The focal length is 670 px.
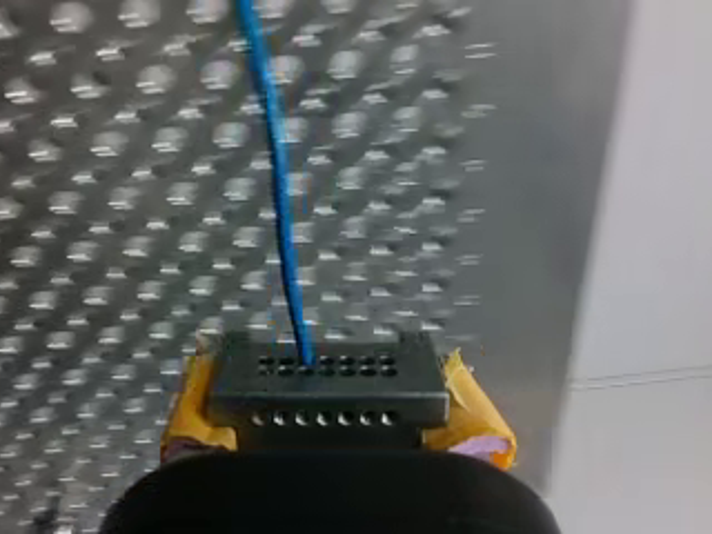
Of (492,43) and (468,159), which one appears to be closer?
(492,43)

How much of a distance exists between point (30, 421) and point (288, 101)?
0.180 metres

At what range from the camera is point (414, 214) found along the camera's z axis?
24.7cm

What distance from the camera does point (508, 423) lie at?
1.042 feet

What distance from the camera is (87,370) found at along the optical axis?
0.880ft

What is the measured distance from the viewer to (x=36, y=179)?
22.0 cm

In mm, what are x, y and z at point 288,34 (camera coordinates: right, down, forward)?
(-21, -71, 205)

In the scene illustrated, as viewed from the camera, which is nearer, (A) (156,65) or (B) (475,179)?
(A) (156,65)

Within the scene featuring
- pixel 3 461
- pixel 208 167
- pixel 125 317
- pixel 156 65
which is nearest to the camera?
pixel 156 65

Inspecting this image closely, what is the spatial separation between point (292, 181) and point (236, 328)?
6.8 cm

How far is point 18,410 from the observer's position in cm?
27.5

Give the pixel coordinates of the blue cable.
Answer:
[277, 190]

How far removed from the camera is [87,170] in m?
0.220

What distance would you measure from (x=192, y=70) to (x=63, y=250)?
8.3 centimetres

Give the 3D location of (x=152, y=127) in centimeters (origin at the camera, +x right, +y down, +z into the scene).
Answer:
(-6.6, -4.5, 21.5)

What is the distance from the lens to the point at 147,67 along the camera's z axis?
0.205 metres

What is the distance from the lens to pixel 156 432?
0.293 meters

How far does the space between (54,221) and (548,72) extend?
0.174 metres
